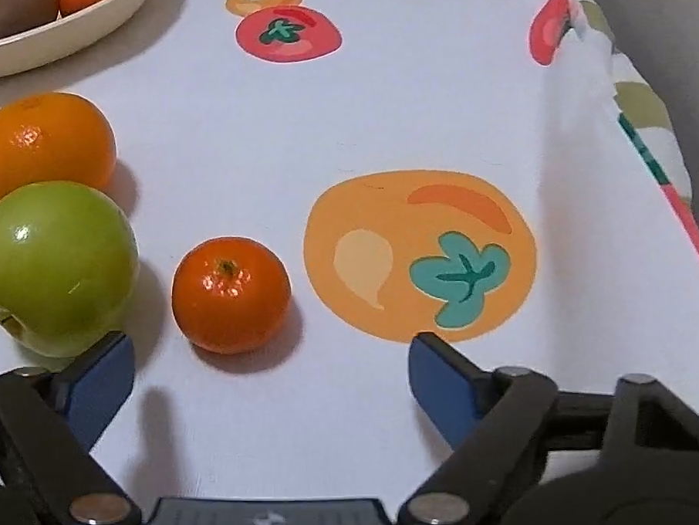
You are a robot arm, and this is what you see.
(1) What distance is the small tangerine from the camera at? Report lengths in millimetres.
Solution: About 166 mm from the camera.
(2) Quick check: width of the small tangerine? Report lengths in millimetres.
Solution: 37 mm wide.
